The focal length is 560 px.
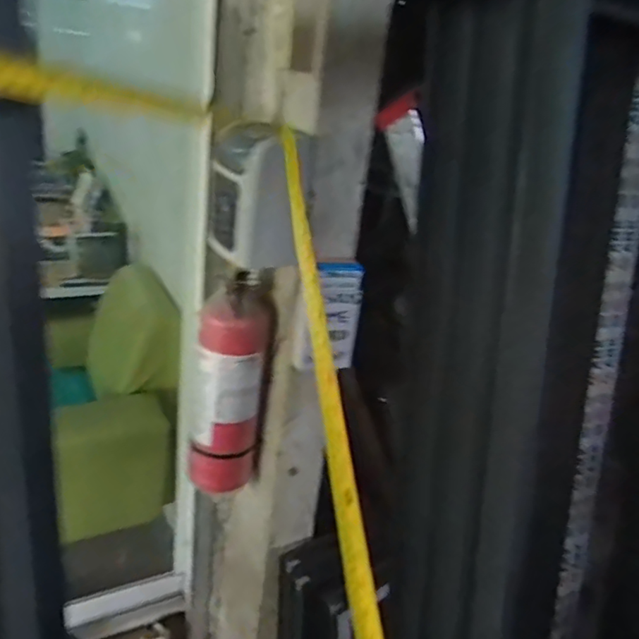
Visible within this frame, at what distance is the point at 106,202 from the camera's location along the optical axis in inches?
102.24

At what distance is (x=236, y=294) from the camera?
3.402ft

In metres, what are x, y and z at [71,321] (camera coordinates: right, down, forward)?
(-0.934, 0.009, 2.120)

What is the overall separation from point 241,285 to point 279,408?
0.260m

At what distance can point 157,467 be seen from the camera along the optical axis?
1731mm

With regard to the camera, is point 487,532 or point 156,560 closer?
point 487,532

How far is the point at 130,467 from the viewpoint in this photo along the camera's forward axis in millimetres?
1738

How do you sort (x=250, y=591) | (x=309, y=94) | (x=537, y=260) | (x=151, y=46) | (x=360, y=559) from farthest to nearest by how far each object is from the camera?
(x=151, y=46), (x=250, y=591), (x=309, y=94), (x=537, y=260), (x=360, y=559)

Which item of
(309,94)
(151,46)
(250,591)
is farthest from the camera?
(151,46)

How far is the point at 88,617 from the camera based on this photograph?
5.551 feet

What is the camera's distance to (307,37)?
858 mm

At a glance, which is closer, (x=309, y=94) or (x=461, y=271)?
(x=461, y=271)

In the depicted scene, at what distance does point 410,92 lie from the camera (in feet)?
2.960

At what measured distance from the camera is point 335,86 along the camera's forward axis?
0.894 metres

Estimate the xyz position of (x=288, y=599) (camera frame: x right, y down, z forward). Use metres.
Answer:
(-0.065, 0.589, 1.184)

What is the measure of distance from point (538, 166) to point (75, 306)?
75.72 inches

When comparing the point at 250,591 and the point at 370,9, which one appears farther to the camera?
the point at 250,591

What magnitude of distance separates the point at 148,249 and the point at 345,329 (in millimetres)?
1247

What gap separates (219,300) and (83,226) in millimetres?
1814

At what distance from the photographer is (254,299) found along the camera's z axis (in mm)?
1038

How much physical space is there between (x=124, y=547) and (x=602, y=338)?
1581 mm

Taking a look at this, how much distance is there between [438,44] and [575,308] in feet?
1.487

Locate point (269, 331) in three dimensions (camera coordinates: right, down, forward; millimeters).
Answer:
(-94, 22, 1058)
